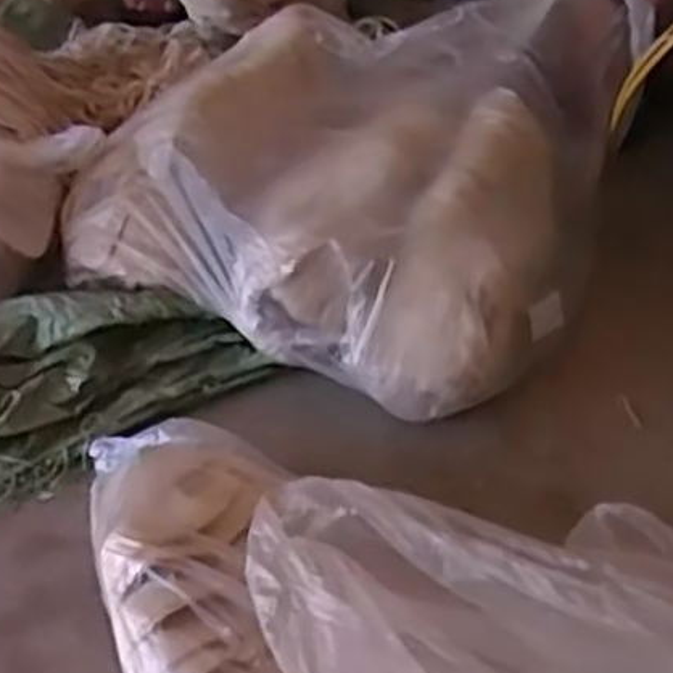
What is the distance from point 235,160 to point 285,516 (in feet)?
1.525

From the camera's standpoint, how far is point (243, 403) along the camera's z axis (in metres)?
1.065

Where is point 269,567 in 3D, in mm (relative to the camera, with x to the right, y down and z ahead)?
(-45, 156, 686)

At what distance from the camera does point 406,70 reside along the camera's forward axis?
120.0 centimetres

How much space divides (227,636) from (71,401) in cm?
42.7

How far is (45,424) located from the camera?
3.369 feet

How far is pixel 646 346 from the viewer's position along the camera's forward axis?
1.173m

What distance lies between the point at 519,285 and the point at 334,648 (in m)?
0.517

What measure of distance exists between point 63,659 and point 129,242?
0.441 metres

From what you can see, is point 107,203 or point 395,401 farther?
point 107,203

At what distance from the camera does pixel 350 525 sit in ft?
2.328

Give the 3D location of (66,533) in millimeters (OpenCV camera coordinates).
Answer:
(-258, 189, 974)

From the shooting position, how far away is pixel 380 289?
3.088 feet

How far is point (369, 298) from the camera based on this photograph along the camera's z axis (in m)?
0.948

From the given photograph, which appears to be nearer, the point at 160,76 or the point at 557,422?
the point at 557,422

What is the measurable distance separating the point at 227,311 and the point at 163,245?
111 mm

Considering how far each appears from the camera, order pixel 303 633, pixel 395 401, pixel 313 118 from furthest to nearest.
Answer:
pixel 313 118
pixel 395 401
pixel 303 633

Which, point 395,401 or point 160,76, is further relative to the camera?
point 160,76

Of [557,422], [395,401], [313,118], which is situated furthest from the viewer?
[313,118]

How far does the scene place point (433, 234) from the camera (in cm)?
101.9

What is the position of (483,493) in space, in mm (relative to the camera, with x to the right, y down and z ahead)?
(143, 152, 986)

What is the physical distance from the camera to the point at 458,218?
3.372 feet

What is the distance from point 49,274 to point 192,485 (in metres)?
0.423
